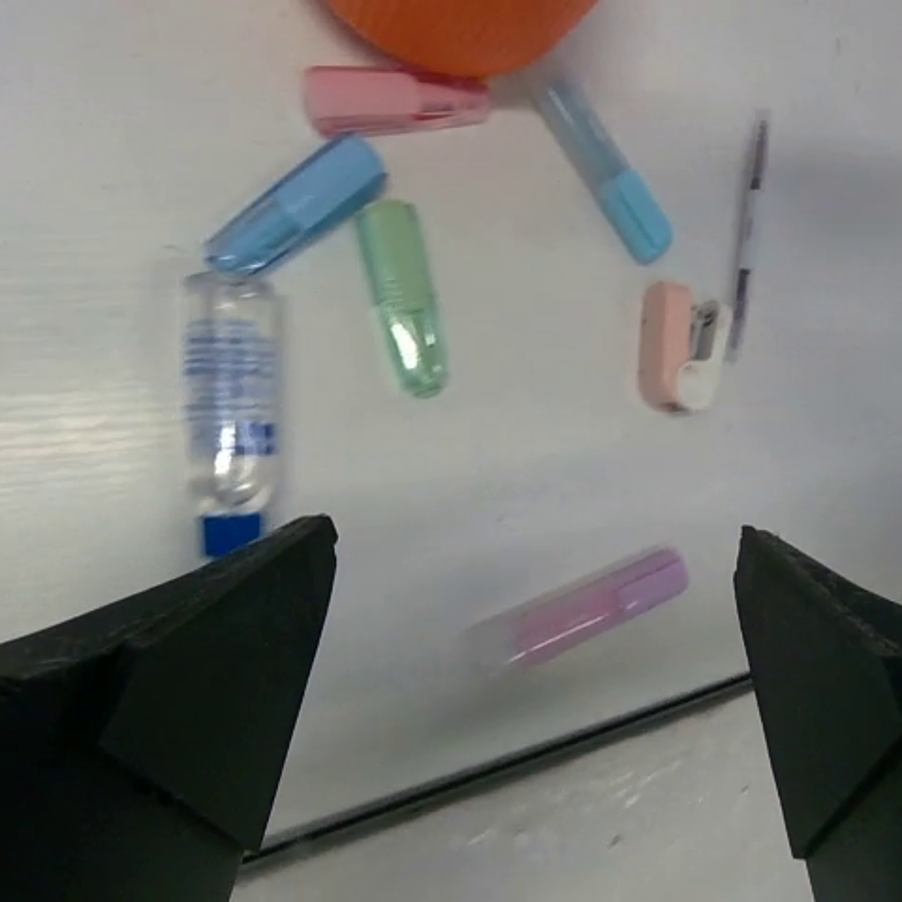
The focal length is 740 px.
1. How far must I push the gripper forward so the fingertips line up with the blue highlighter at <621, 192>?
25.5 centimeters.
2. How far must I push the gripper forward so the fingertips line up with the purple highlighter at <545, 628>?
7.8 centimeters.
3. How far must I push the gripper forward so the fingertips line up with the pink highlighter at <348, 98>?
23.1 centimeters.
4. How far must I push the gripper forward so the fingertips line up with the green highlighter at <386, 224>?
19.5 centimeters.
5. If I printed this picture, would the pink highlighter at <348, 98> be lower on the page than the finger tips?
No.
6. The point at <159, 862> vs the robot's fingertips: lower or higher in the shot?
Lower.
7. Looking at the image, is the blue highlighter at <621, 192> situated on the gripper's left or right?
Right.
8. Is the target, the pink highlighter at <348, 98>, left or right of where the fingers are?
Left.
